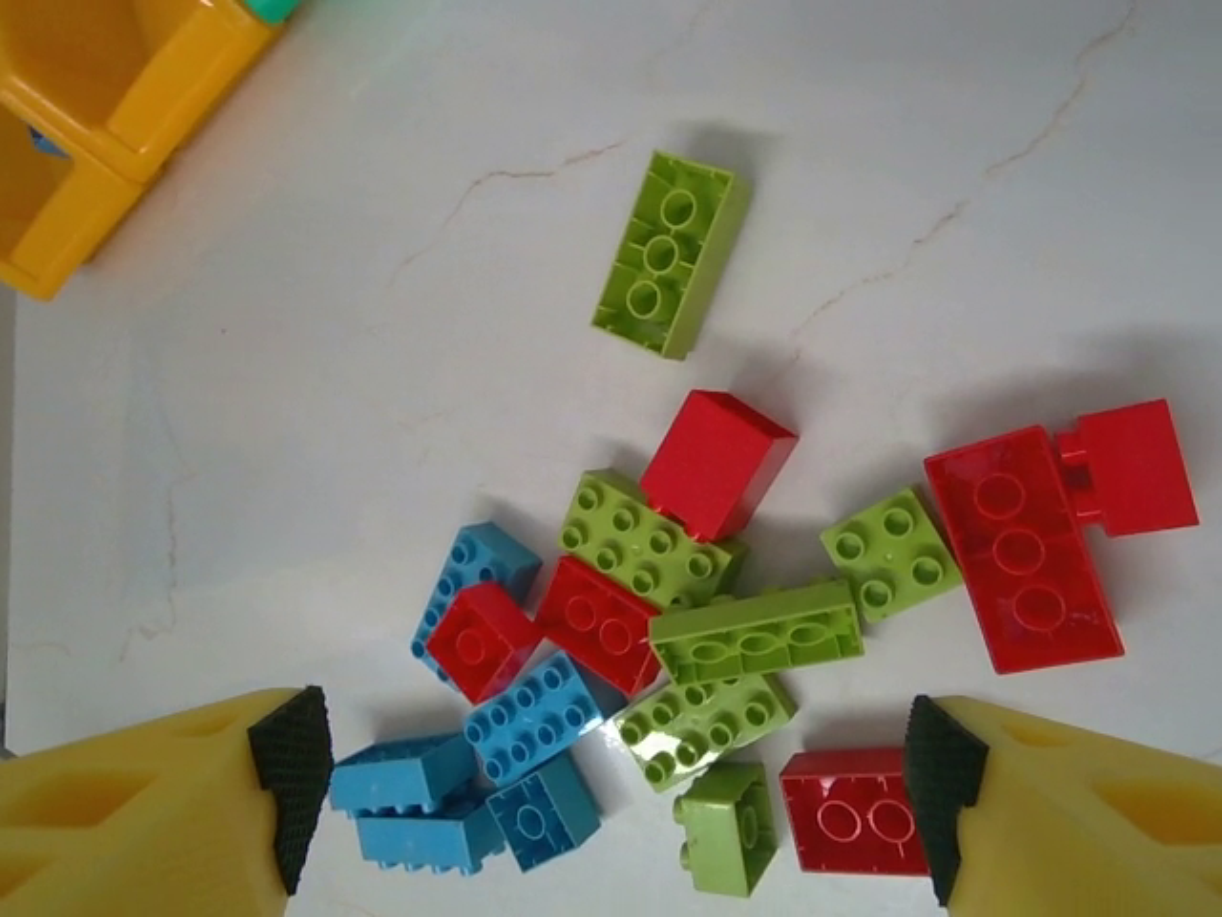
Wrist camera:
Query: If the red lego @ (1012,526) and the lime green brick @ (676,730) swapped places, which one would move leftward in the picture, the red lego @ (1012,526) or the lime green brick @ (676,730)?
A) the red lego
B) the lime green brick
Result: A
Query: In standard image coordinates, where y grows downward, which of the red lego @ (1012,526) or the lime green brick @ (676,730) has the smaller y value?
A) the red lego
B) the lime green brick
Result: A
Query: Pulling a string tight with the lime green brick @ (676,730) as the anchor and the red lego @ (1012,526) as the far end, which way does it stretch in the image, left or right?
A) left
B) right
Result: B
